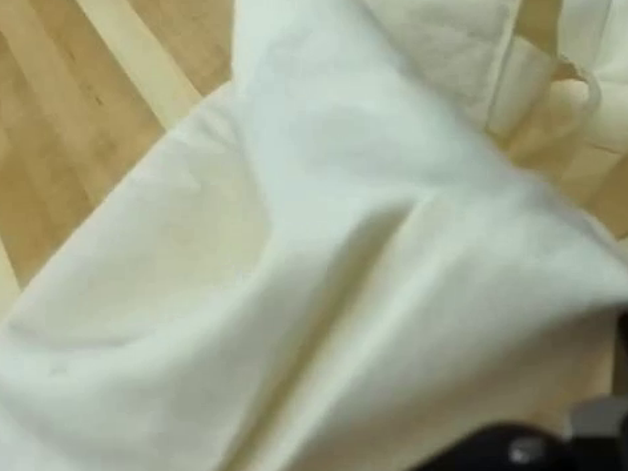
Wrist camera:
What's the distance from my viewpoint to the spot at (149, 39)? 63.4 cm
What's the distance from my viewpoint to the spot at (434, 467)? 11.3 cm
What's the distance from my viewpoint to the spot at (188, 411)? 18.1 cm
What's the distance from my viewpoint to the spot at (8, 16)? 73.5 cm
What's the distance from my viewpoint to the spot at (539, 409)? 17.5 cm
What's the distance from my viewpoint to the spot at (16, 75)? 68.2 cm
